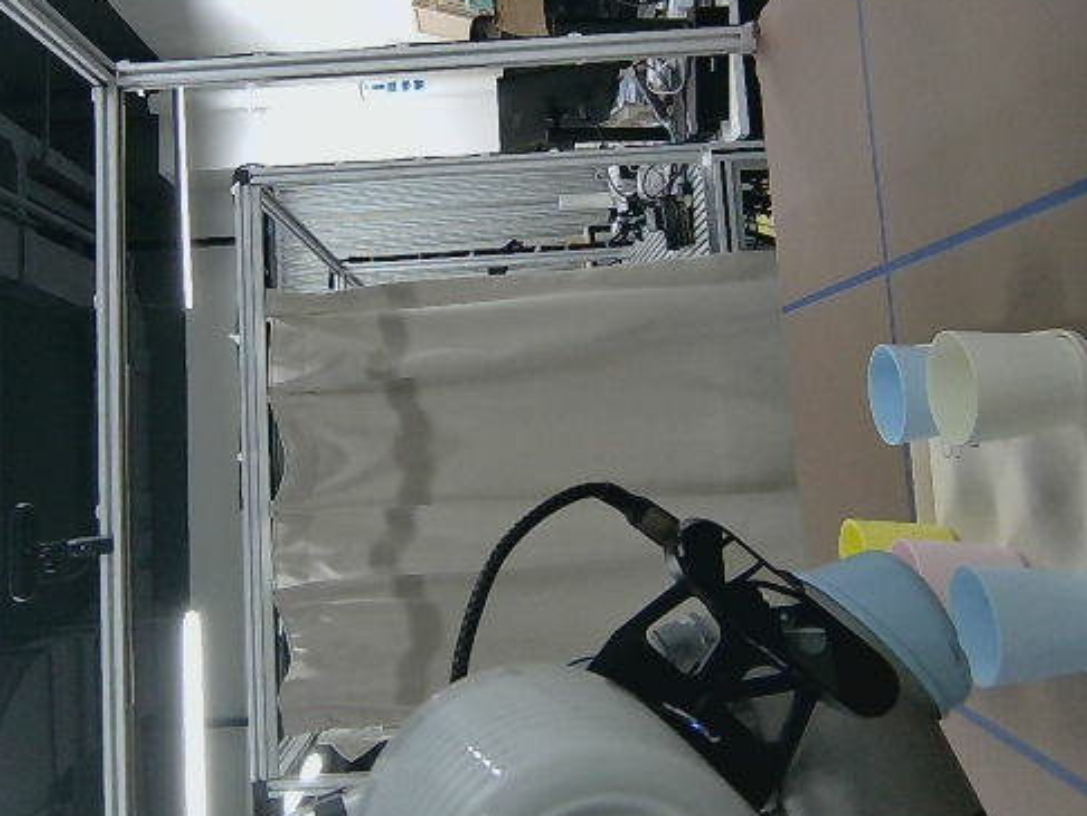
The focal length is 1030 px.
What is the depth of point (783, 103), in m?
1.344
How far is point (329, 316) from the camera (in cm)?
203.2
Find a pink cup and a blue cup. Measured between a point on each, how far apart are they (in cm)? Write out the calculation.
Pink cup: pixel (936, 562), depth ≈ 73.7 cm
Blue cup: pixel (900, 412), depth ≈ 77.0 cm
Difference in the image plane ≈ 10.4 cm
Depth difference = 77.0 − 73.7 = 3.3 cm
Distance = √(difference in the image plane² + depth difference²) = √(10.4² + 3.3²) = 10.9 cm
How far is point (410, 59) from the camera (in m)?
1.475
